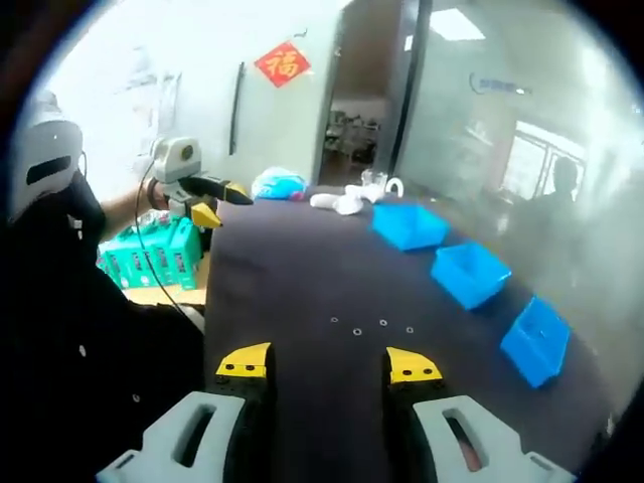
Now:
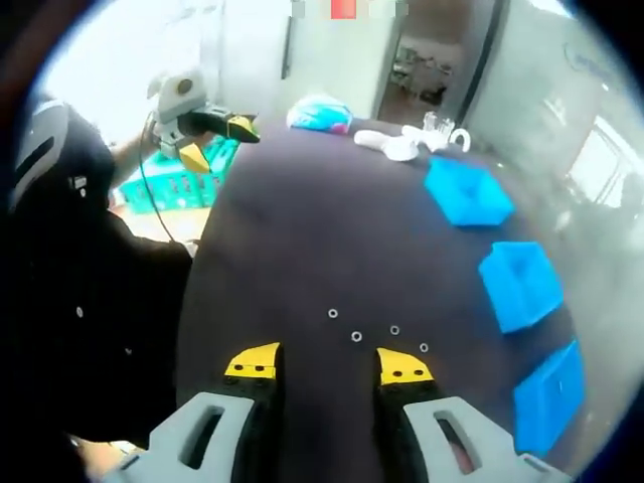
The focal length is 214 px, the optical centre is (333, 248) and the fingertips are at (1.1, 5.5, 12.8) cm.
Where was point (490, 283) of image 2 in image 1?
[444, 280]
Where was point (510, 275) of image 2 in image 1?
[459, 270]
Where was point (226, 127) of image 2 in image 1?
[223, 191]
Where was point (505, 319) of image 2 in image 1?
[466, 300]
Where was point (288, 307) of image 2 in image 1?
[297, 322]
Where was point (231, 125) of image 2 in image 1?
[228, 190]
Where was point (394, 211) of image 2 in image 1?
[355, 249]
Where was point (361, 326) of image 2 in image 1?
[358, 324]
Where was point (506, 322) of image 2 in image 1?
[468, 302]
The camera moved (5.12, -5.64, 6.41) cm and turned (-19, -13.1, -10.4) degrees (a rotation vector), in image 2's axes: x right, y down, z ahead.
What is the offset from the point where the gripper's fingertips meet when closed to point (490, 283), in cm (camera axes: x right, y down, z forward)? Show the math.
Match in image 1: (444, 280)
Lens distortion: large, but it mostly cancels out here
Corrected for the turn = (444, 280) rotated by (19, 13.1, 10.4) degrees = (511, 235)
Parallax in y = 235 - 283 = -48 px
Pixels from centre = 235 - 248 = -13 px
Depth = (focal length × move down - pixels from centre × move ahead) / parallax = (214 × (-5.64) - (-13) × 6.41) / (-48) = (-1206.96 - (-83.33)) / (-48) = -1123.63 / (-48) = 23.4 cm
Right of the camera ≈ 21.6 cm
Down from the camera ≈ 4.8 cm
Offset = (right, down, depth) - fingertips = (21.6, 4.8, 23.4) - (1.1, 5.5, 12.8) = (20.5, -0.7, 10.6) cm
Between the fingers? no
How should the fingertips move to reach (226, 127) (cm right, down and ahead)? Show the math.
Match in image 1: (223, 191)
Lens distortion: too large to triangulate
Depth ≈ 21.0 cm
Right of the camera ≈ -13.2 cm
Down from the camera ≈ -15.1 cm
Offset = (right, down, depth) - fingertips = (-13.2, -15.1, 21.0) - (1.1, 5.5, 12.8) = (-14.3, -20.6, 8.2) cm
Between the fingers? no
